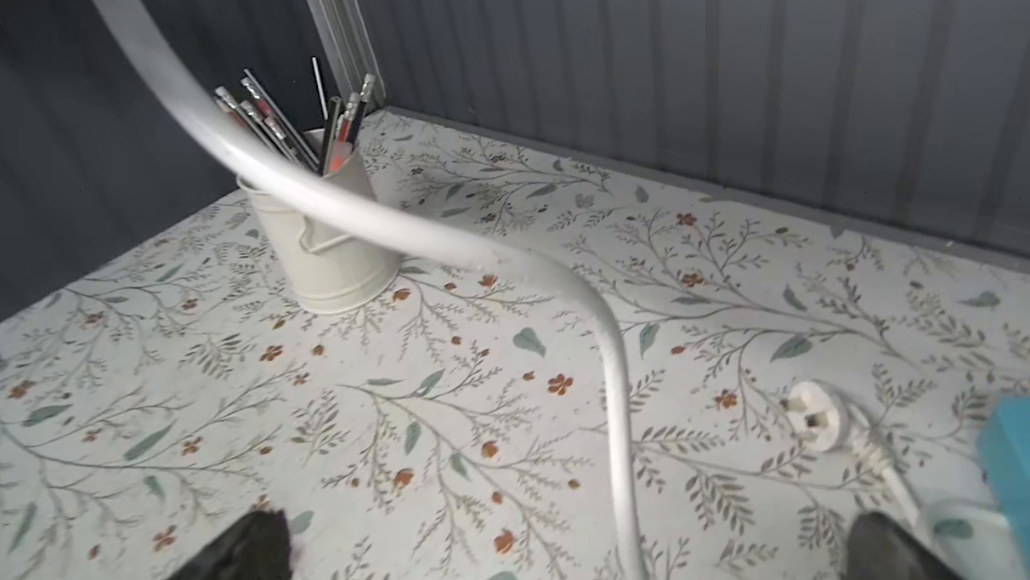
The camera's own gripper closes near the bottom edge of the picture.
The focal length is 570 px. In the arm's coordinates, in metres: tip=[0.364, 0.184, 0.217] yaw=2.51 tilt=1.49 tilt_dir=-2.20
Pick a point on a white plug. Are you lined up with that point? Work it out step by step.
White plug: at (808, 416)
Where the gripper would land if it went straight down: below the image
Gap right in the image ≈ 0.115 m
Gap up in the image ≈ 0.165 m
Image right, in the arm's axes = (cos(yaw), sin(yaw)) = (cos(2.51), sin(2.51)) = (-0.807, 0.590)
Image up, in the arm's axes = (-sin(yaw), cos(yaw)) = (-0.590, -0.807)
Move = gap right × image right + gap up × image up = 0.115 × (-0.807, 0.590) + 0.165 × (-0.590, -0.807) = (-0.190, -0.065) m
New position = tip + move = (0.364, 0.184) + (-0.190, -0.065) = (0.174, 0.119) m
Distance to move = √((-0.190)² + (-0.065)²) = 0.201 m
Lined up (within 0.02 m)? 0.201 ≥ 0.02, so no
